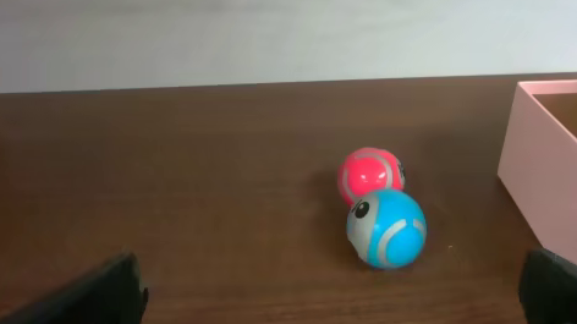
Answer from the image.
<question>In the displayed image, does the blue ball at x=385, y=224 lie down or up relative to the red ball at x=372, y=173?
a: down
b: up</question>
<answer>a</answer>
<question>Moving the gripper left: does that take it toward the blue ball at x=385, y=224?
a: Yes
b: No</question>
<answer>b</answer>
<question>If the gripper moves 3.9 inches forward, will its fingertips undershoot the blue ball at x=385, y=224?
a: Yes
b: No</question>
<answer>a</answer>
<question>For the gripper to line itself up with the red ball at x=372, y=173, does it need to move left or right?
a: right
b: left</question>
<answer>a</answer>
